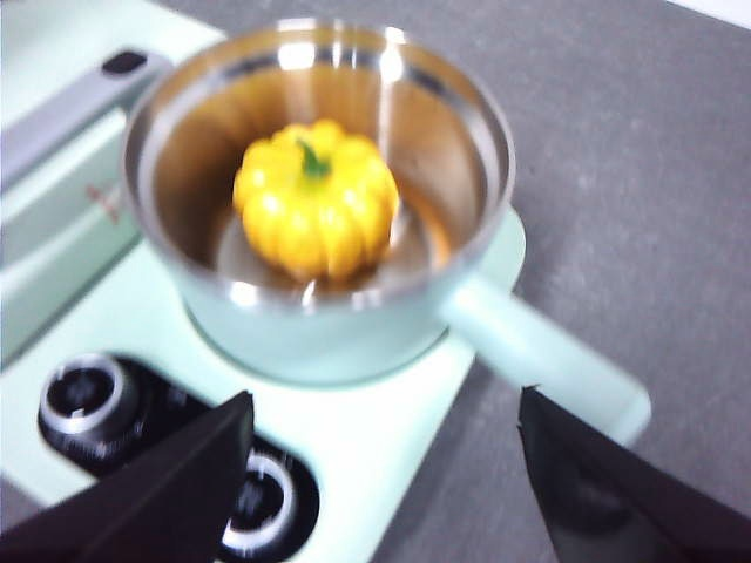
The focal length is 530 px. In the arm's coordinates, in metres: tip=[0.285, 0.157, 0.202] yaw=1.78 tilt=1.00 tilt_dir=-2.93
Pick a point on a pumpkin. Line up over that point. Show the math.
Pumpkin: pixel (315, 199)
Spot straight below the gripper: (384, 520)
Error right in the picture ≈ -0.034 m
Error up in the picture ≈ 0.126 m
Picture right, in the arm's axes = (cos(yaw), sin(yaw)) = (cos(1.78), sin(1.78)) = (-0.208, 0.978)
Picture up, in the arm's axes = (-sin(yaw), cos(yaw)) = (-0.978, -0.208)
Move = error right * picture right + error up * picture up = -0.034 * (-0.208, 0.978) + 0.126 * (-0.978, -0.208) = (-0.116, -0.059) m
Goal = tip + move = (0.285, 0.157) + (-0.116, -0.059) = (0.169, 0.098) m
Length of the move = sqrt((-0.116)^2 + (-0.059)^2) = 0.130 m
Lined up before moving (within 0.02 m)? 0.130 >= 0.02, so no
